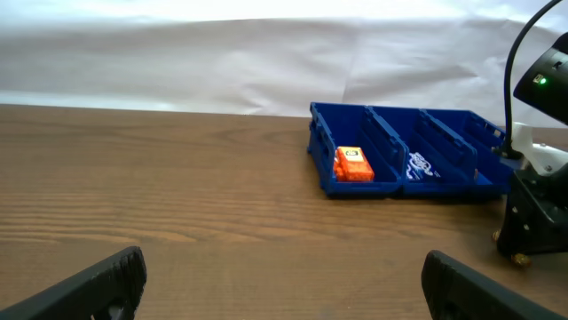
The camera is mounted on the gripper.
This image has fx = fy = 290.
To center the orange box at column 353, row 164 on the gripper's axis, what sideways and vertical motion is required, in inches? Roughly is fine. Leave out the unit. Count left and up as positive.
(-3, -4)

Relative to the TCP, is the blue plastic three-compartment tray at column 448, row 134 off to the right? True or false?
true

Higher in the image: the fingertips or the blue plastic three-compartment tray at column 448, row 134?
the blue plastic three-compartment tray at column 448, row 134

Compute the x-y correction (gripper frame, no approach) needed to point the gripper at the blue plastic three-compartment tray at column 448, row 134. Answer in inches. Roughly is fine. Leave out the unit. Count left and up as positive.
(-9, -3)

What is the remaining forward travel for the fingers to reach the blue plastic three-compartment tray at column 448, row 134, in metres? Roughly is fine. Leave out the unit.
0.34

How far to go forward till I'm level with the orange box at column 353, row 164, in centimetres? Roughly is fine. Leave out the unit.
28

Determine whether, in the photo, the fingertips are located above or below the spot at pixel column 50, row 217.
below

